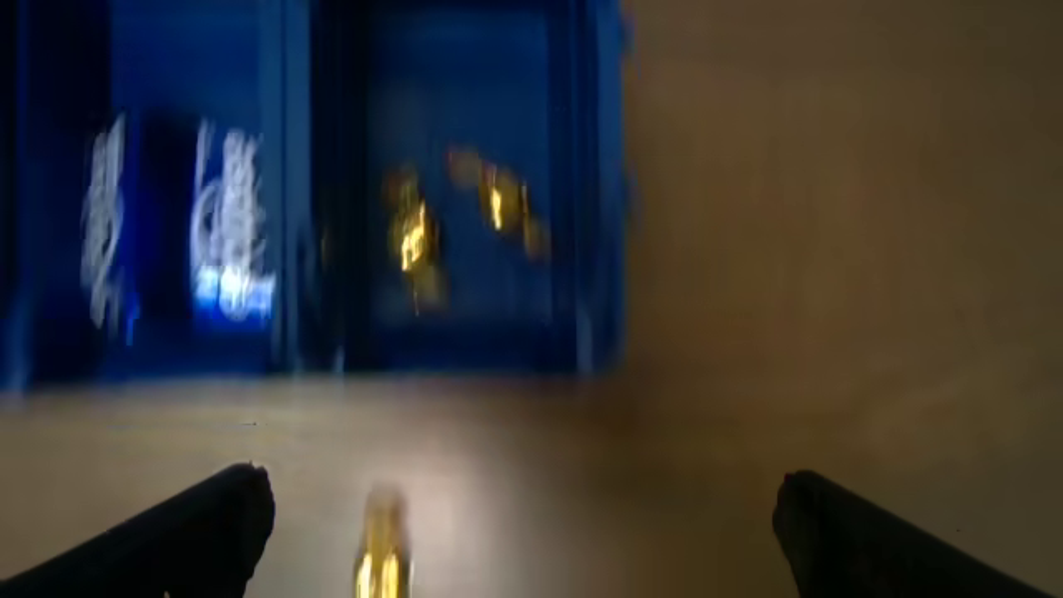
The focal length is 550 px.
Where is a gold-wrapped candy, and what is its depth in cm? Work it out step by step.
Pixel: (382, 562)
Opposite edges: (360, 541), (407, 544)
Span in the image = sqrt((407 - 360)^2 + (544 - 541)^2) = 47 px
Physical span: about 2.0 cm
Distance = focal length * physical span / span in the image = 550 * 2.0 / 47 = 23.4 cm
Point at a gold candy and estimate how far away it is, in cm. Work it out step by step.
Pixel: (477, 175)
Opposite edges: (462, 150), (547, 254)
Span in the image = sqrt((547 - 462)^2 + (254 - 150)^2) = 134 px
Physical span: about 6.0 cm
Distance = focal length * physical span / span in the image = 550 * 6.0 / 134 = 24.6 cm
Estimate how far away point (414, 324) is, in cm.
23.4
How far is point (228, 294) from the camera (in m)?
0.204
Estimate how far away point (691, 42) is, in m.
0.261
